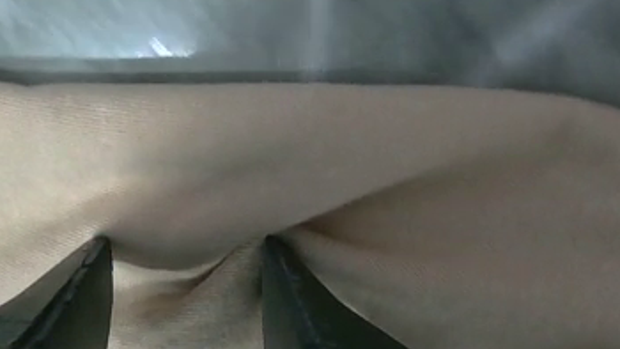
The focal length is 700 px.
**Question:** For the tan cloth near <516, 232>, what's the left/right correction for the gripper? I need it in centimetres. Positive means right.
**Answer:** +6.3

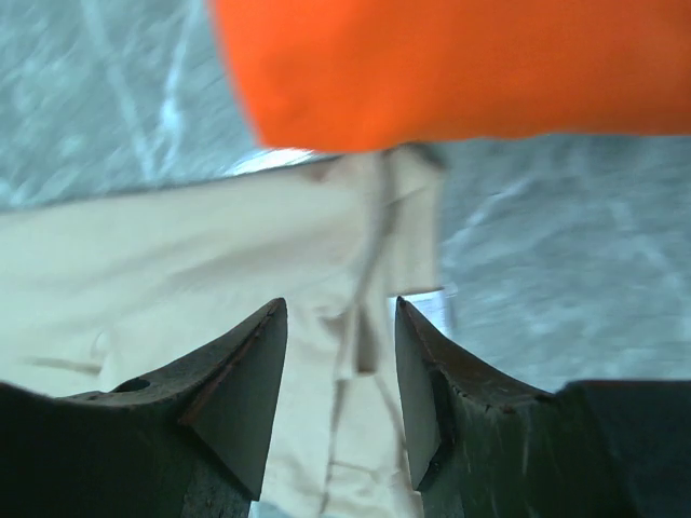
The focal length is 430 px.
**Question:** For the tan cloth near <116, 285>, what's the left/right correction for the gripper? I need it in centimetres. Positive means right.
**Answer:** -16.1

